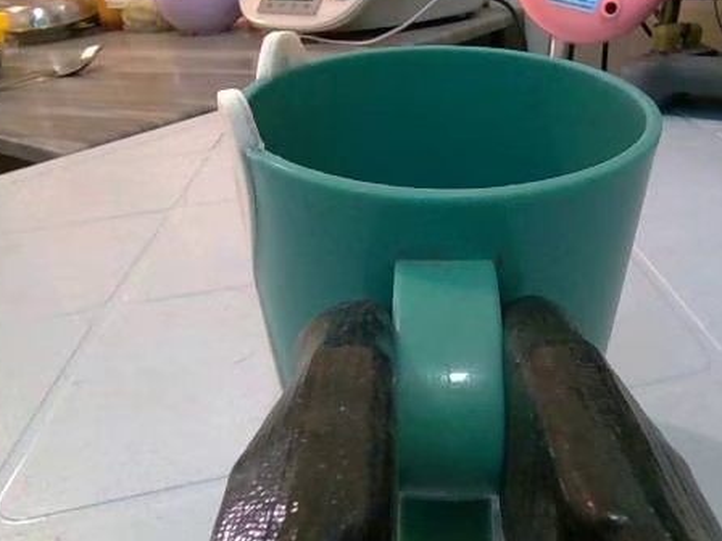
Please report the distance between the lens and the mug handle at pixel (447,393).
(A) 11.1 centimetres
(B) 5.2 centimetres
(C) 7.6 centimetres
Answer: C
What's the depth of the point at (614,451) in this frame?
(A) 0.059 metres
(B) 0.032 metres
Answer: A
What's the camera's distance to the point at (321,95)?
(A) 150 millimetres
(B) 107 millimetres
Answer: A
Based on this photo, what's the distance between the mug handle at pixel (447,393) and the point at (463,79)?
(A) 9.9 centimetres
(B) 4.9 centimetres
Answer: A
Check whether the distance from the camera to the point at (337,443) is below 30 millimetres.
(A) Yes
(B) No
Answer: B
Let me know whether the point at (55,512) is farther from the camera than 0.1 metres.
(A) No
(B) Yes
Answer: B
